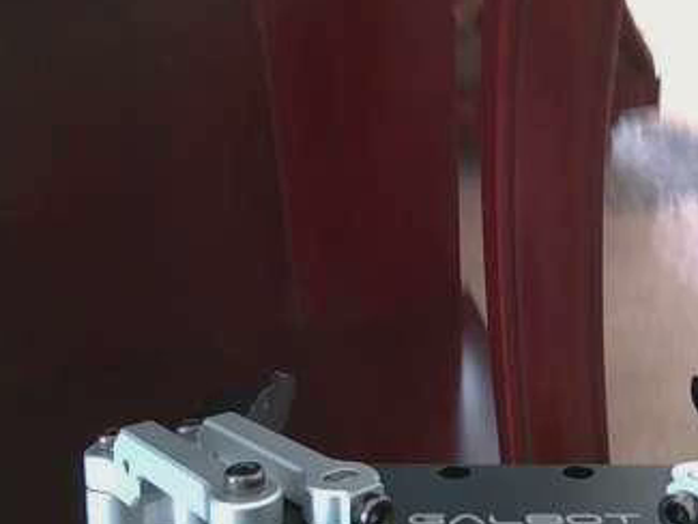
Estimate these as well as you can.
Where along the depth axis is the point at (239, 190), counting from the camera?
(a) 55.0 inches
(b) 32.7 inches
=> b
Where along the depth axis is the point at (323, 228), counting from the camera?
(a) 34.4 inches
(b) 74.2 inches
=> a
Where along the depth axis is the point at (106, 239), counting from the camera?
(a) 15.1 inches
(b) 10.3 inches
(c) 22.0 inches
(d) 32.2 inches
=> d
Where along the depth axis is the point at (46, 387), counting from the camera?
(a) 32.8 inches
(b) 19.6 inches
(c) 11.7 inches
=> a
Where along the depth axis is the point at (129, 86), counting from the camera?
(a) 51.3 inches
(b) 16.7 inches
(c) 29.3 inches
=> c
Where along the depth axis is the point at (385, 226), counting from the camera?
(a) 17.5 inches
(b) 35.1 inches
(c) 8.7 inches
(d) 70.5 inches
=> b
